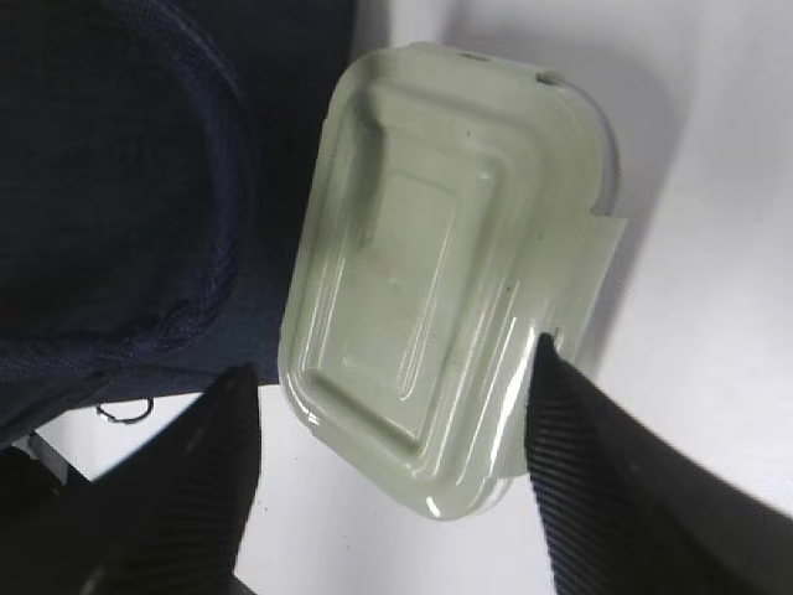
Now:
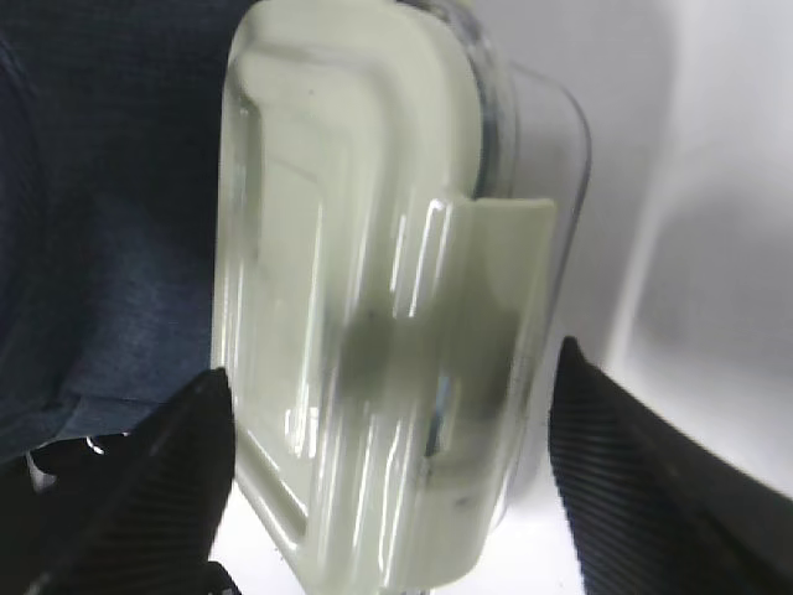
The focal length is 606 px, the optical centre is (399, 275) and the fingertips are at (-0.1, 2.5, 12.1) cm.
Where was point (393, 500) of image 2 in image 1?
[507, 411]
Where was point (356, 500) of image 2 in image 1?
[477, 415]
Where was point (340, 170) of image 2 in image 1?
[486, 189]
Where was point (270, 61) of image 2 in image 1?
[416, 101]
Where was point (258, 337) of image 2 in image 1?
[359, 307]
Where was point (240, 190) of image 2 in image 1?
[353, 193]
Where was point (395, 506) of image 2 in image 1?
[507, 415]
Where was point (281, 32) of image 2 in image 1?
[429, 83]
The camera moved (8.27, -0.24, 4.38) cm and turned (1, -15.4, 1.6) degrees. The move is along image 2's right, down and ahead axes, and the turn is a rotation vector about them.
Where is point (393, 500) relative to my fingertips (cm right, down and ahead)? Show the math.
In image 1: (507, 411)
Lens distortion: small
With the camera's turn undone = (507, 411) rotated by (-1, 15.4, -1.6) degrees = (693, 429)
Shift in x = 693 - 393 = 300 px
Pixels from centre = 693 - 399 = 294 px
Depth = (focal length * move right - pixels from centre * move ahead) / shift = (606 * 8.27 - 294 * 4.38) / 300 = (5011.62 - 1287.72) / 300 = 3723.9 / 300 = 12.4 cm
Right of the camera = (x - centre x) * depth / focal length = (393 - 399) * 12.4 / 606 = -0.1 cm
Down from the camera = (y - centre y) * depth / focal length = (500 - 275) * 12.4 / 606 = 4.6 cm
From the fingertips = (right, down, depth) - fingertips = (-0.1, 4.6, 12.4) - (-0.1, 2.5, 12.1) = (0.0, 2.1, 0.3) cm
Between the fingers? no
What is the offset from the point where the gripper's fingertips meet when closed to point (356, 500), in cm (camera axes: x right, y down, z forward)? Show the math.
In image 1: (477, 415)
Lens distortion: small
With the camera's turn undone = (477, 415) rotated by (-1, 15.4, -1.6) degrees = (658, 433)
Shift in x = 658 - 356 = 302 px
Pixels from centre = 658 - 399 = 259 px
Depth = (focal length * move right - pixels from centre * move ahead) / shift = (606 * 8.27 - 259 * 4.38) / 302 = (5011.62 - 1134.42) / 302 = 3877.2 / 302 = 12.8 cm
Right of the camera = (x - centre x) * depth / focal length = (356 - 399) * 12.8 / 606 = -0.9 cm
Down from the camera = (y - centre y) * depth / focal length = (500 - 275) * 12.8 / 606 = 4.8 cm
From the fingertips = (right, down, depth) - fingertips = (-0.9, 4.8, 12.8) - (-0.1, 2.5, 12.1) = (-0.8, 2.3, 0.7) cm
Between the fingers? no
